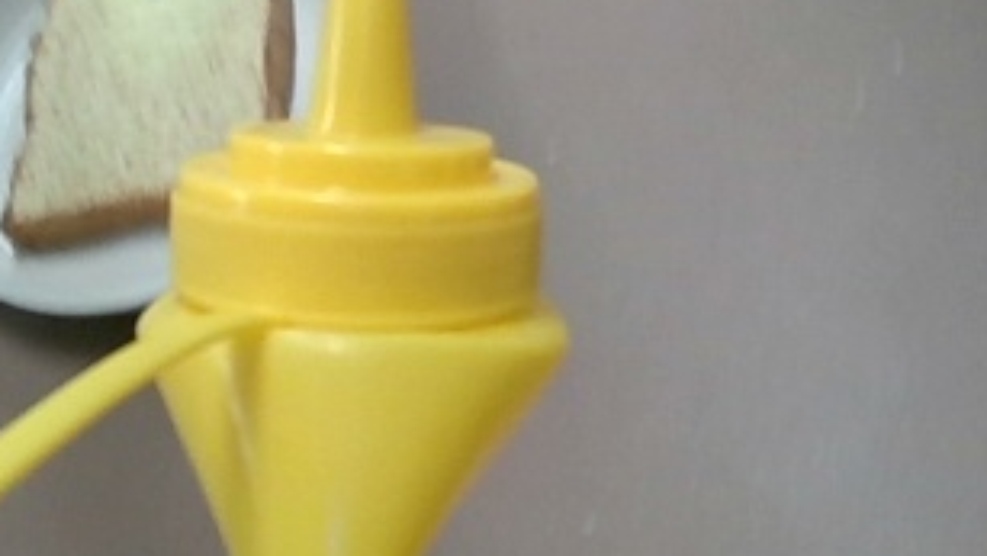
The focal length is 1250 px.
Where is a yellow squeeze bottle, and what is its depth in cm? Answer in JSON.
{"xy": [368, 236], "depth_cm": 11.6}
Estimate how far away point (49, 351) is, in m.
0.466
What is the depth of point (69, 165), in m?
0.480
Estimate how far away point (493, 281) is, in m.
0.122
